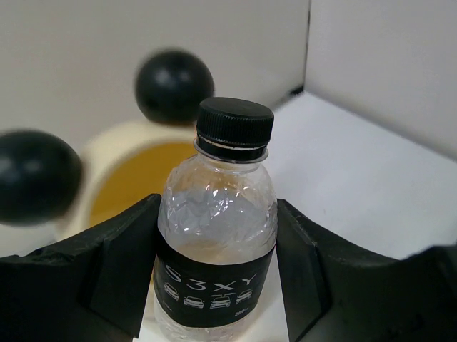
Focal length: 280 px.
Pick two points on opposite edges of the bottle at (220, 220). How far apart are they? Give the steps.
Real span ≈ 5.3 cm
Opposite edges: (159, 216), (276, 225)
Span in the image = √((276 − 159)² + (225 − 216)²) = 117 px
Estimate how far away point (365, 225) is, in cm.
52.5
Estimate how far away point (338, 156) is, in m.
0.65
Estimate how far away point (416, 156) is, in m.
0.62
